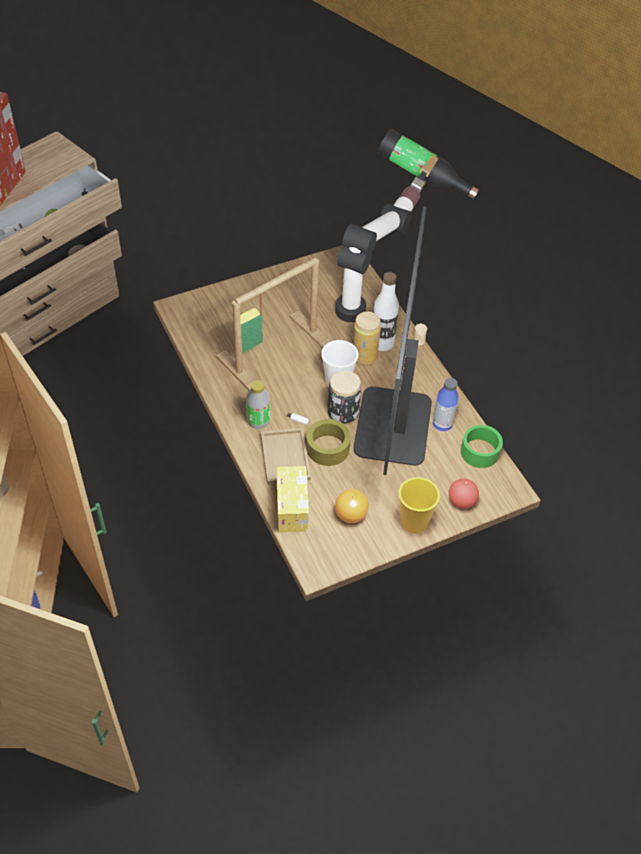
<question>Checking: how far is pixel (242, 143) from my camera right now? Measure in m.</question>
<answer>About 4.58 meters.</answer>
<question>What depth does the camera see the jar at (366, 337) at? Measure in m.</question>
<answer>About 2.50 meters.</answer>
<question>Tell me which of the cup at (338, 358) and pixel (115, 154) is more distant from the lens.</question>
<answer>Pixel (115, 154).</answer>
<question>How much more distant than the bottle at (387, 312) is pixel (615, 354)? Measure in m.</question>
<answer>About 1.34 meters.</answer>
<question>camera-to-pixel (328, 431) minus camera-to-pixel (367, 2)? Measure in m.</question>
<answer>About -2.66 meters.</answer>
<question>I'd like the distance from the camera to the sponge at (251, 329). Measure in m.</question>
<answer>About 2.46 meters.</answer>
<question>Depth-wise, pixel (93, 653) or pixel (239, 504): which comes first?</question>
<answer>Pixel (93, 653).</answer>
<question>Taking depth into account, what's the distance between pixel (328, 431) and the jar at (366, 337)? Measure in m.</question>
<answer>About 0.26 meters.</answer>
